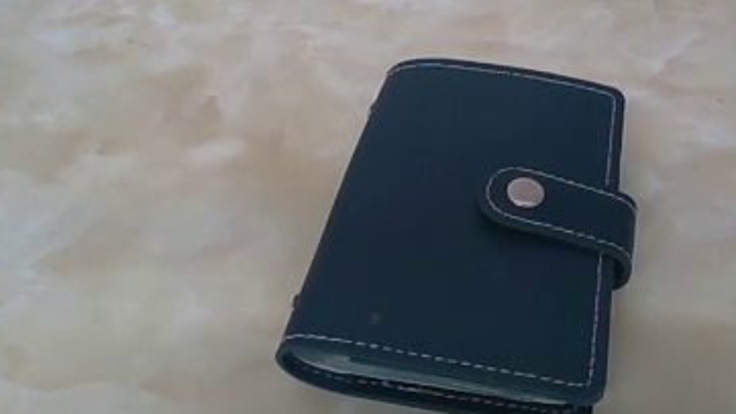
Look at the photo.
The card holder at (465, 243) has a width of 8.0 centimeters.
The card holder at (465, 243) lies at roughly 20.3 centimeters from the camera.
